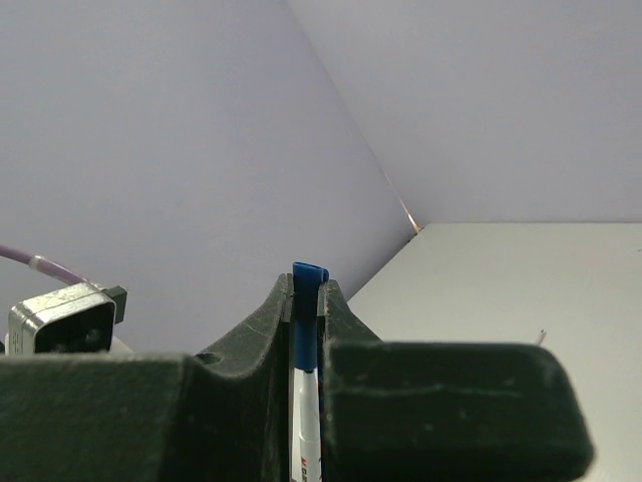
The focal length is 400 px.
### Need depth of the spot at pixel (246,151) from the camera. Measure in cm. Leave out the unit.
82.1

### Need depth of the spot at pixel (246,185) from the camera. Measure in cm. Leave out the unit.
82.4

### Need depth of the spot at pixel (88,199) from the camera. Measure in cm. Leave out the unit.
67.7

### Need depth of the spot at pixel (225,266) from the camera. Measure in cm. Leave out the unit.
80.7

